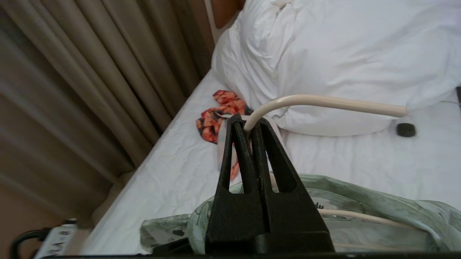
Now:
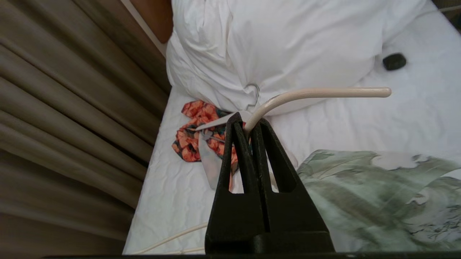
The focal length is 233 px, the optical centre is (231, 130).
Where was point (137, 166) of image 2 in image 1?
[148, 123]
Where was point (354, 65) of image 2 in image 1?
[374, 120]
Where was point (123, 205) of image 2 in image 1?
[122, 153]
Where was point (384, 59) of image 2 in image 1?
[399, 124]
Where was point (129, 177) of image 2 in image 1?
[139, 131]
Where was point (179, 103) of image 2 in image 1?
[213, 86]
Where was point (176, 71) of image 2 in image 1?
[223, 59]
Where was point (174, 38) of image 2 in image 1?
[233, 31]
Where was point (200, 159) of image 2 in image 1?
[216, 142]
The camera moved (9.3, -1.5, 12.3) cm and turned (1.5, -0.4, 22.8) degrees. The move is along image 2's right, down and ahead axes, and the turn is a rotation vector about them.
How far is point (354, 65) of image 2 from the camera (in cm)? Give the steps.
Same point in image 1: (374, 120)
Lens distortion: small
Without the rotation = (374, 120) rotated by (-1.5, 0.4, -22.8) degrees = (362, 71)
Parallax in x = 362 − 354 = 8 px, too small to triangulate
Estimated depth ≈ 68.5 cm
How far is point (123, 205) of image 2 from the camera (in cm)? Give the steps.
Same point in image 1: (122, 153)
Lens distortion: small
Without the rotation = (122, 153) rotated by (-1.5, 0.4, -22.8) degrees = (142, 199)
Parallax in x = 142 − 123 = 19 px
Pixels from centre = 142 − 231 = -89 px
Depth = (focal length × move right − pixels from centre × move ahead) ÷ parallax = (233 × 9.3 − (-89) × 12.3) ÷ 19 = (2166.9 − (-1094.7)) ÷ 19 = 3261.6 ÷ 19 = 171.7 cm
